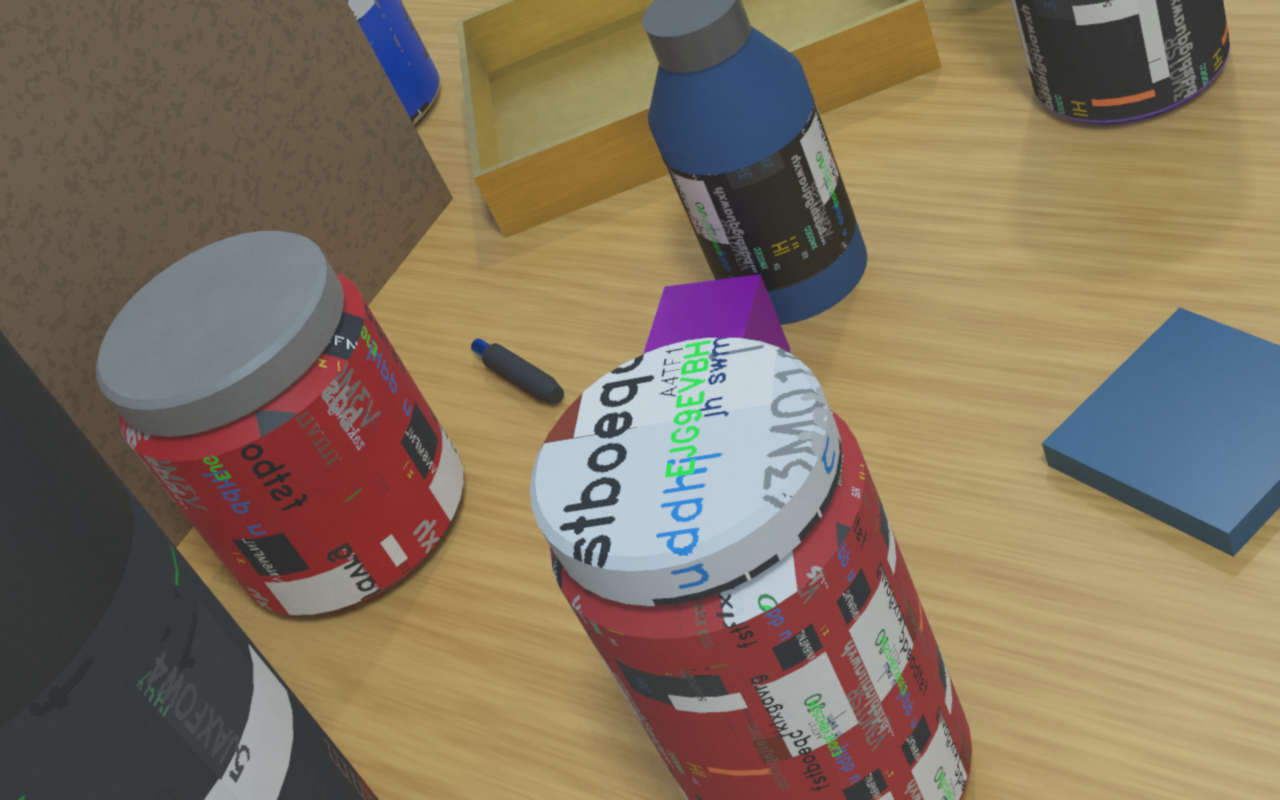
<question>Compare the depth of the tile at x=1184, y=431 and the plug at x=518, y=371. Which is farther? Reply in plain English.</question>
<answer>The plug, I'd say.</answer>
<question>is the camera less than 1 metre away from the jar at x=281, y=422
(yes/no)</question>
<answer>yes</answer>
<question>Can you measure the tile at x=1184, y=431 to the plug at x=518, y=371? Roughly is fine. Reply in plain English.</question>
<answer>Close to 0.22 metres.</answer>
<question>Along the viewing direction, how far away is the point at x=604, y=364? Roughly is fine. Reply in plain English.</question>
<answer>Roughly 0.59 metres.</answer>
<question>Can you estimate how far the jar at x=281, y=422 is from the point at x=734, y=705? Roughly is fine. Reply in plain English.</question>
<answer>~0.19 metres</answer>
<question>what is distance of the point at x=1213, y=338 to the camera
Roughly is fine. Reply in plain English.</question>
<answer>I'd say 0.49 metres.</answer>
<question>Give the depth of the point at x=409, y=123 relative to the camera. Roughly is fine. Reply in plain English.</question>
<answer>Depth: 0.67 metres.</answer>
<question>Hey, which is nearer the camera, the point at x=734, y=705 or the point at x=375, y=259? Reply in plain English.</question>
<answer>That's the point at x=734, y=705.</answer>
